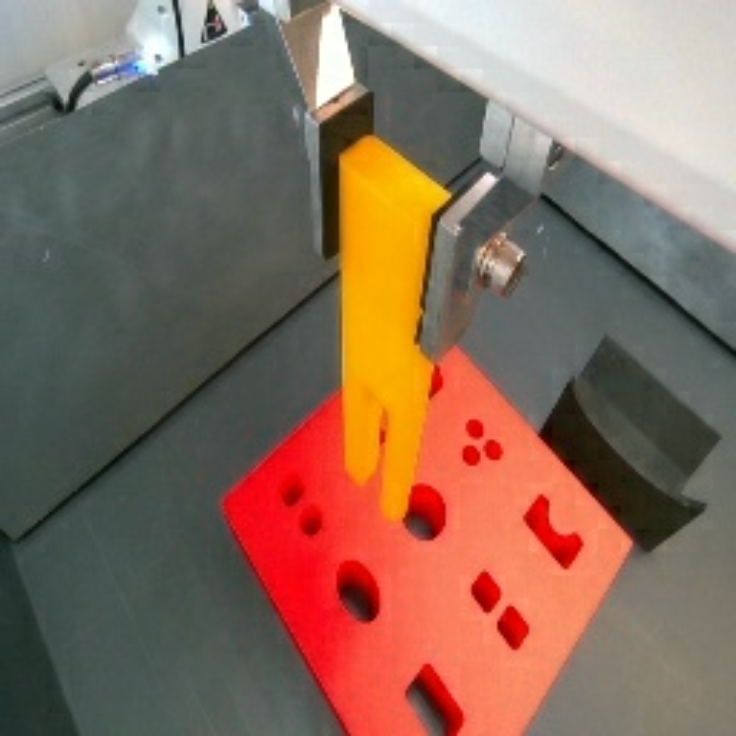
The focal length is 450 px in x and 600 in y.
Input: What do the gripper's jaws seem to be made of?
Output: Metal
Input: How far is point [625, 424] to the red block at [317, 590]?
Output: About 33.0 cm
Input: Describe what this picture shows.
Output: A metal gripper holds an upright yellow piece with two prongs above a red board full of differently shaped holes, with a dark curved block lying beside it on a grey surface.
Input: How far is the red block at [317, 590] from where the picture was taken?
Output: About 32.2 cm
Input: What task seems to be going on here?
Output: Inserting a peg into a matching hole
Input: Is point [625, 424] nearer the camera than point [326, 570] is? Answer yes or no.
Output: No
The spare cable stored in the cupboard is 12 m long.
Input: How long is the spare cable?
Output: 12 m
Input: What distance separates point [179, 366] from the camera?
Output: About 42.9 cm
